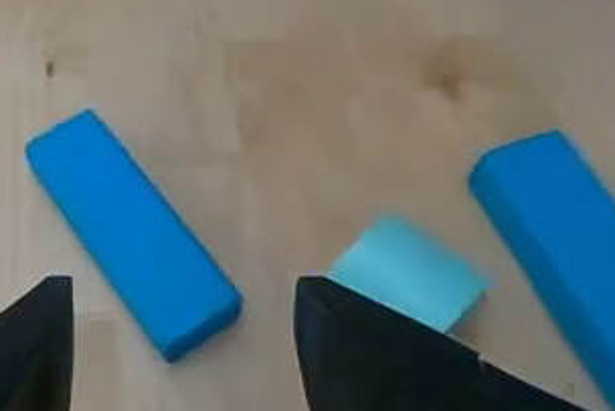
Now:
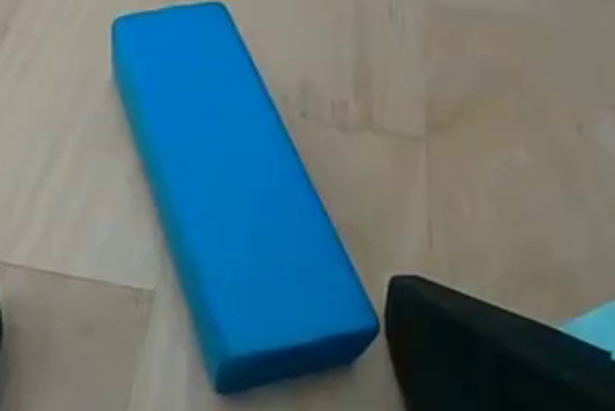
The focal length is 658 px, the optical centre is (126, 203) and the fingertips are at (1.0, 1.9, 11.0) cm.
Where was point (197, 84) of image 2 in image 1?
[93, 177]
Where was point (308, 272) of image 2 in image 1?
[193, 279]
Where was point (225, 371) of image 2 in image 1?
[168, 349]
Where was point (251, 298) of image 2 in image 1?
[167, 303]
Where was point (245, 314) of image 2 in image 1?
[166, 313]
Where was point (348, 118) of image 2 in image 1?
[192, 151]
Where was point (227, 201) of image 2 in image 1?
[135, 250]
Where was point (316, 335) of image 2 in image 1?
[210, 312]
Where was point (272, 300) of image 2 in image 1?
[179, 302]
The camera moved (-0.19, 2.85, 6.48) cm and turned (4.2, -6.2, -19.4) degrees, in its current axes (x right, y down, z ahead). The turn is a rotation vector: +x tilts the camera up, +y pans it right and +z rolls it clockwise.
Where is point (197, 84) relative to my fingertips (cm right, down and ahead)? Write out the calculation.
Same point in image 1: (93, 177)
Lens distortion: small
Without the rotation = (93, 177) rotated by (-4.2, 6.2, 19.4) degrees = (165, 227)
Shift in y = 227 - 84 = 143 px
Pixels from centre = 227 - 203 = 24 px
Depth = (focal length · move down - pixels from centre · move ahead) / shift = (658 · 2.85 - 24 · 6.48) / 143 = (1875.3 - 155.52) / 143 = 1719.78 / 143 = 12.0 cm
Right of the camera = (x - centre x) · depth / focal length = (197 - 126) · 12.0 / 658 = 1.3 cm
Down from the camera = (y - centre y) · depth / focal length = (84 - 203) · 12.0 / 658 = -2.2 cm
From the fingertips = (right, down, depth) - fingertips = (1.3, -2.2, 12.0) - (1.0, 1.9, 11.0) = (0.3, -4.1, 1.0) cm
Between the fingers? no
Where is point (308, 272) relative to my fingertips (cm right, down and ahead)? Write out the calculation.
Same point in image 1: (193, 279)
Lens distortion: small
Without the rotation = (193, 279) rotated by (-4.2, 6.2, 19.4) degrees = (228, 360)
Shift in y = 360 - 272 = 88 px
Pixels from centre = 360 - 203 = 157 px
Depth = (focal length · move down - pixels from centre · move ahead) / shift = (658 · 2.85 - 157 · 6.48) / 88 = (1875.3 - 1017.36) / 88 = 857.94 / 88 = 9.7 cm
Right of the camera = (x - centre x) · depth / focal length = (308 - 126) · 9.7 / 658 = 2.7 cm
Down from the camera = (y - centre y) · depth / focal length = (272 - 203) · 9.7 / 658 = 1.0 cm
From the fingertips = (right, down, depth) - fingertips = (2.7, 1.0, 9.7) - (1.0, 1.9, 11.0) = (1.7, -0.9, -1.3) cm
Between the fingers? maybe
